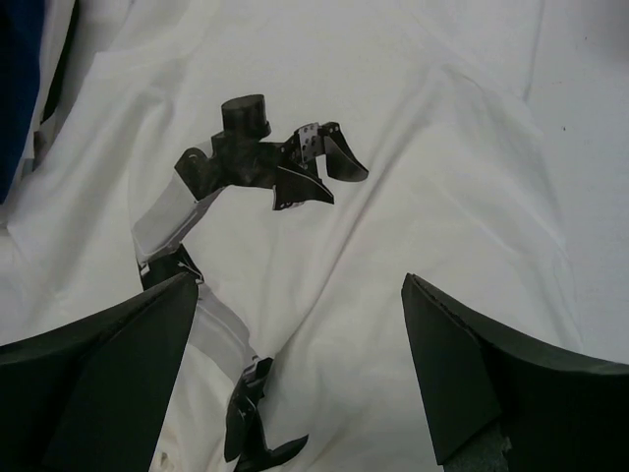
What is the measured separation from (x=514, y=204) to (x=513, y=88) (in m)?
0.08

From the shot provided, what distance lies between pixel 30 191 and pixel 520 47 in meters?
0.40

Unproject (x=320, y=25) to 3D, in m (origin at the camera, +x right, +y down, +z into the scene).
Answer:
(0.005, -0.170, 0.300)

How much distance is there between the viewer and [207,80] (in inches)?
12.40

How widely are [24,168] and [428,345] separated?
0.35 metres

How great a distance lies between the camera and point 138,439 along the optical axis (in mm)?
102

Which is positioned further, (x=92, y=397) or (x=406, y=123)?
(x=406, y=123)

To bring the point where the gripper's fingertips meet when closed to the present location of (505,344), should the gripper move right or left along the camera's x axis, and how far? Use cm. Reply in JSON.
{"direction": "right", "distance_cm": 4.7}

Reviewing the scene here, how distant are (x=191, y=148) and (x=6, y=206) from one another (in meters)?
0.16

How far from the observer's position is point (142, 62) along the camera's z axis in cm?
33.1

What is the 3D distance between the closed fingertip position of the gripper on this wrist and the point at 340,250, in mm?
124

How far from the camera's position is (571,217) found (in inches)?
9.54

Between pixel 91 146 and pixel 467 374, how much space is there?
1.142ft

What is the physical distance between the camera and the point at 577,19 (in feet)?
0.85

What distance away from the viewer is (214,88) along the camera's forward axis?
0.31 metres

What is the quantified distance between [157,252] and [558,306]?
0.28 meters

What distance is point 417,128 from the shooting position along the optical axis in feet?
0.89

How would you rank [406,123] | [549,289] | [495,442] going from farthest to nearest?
1. [406,123]
2. [549,289]
3. [495,442]

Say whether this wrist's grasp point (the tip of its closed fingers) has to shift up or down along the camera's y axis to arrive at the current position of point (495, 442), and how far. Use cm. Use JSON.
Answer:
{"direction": "down", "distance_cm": 2.3}

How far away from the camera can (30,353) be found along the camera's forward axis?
0.07 meters

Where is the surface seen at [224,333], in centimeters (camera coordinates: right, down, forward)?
(-6.6, 6.7, 28.0)

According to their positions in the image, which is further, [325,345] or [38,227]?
[38,227]

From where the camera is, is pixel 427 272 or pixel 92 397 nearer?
pixel 92 397

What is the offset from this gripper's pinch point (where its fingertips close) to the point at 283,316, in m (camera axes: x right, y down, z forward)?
(-0.015, 0.035, 0.117)

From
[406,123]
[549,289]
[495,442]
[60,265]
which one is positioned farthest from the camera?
[60,265]

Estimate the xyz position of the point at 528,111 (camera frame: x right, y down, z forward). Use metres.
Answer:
(0.144, -0.088, 0.256)

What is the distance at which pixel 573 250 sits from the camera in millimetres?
239
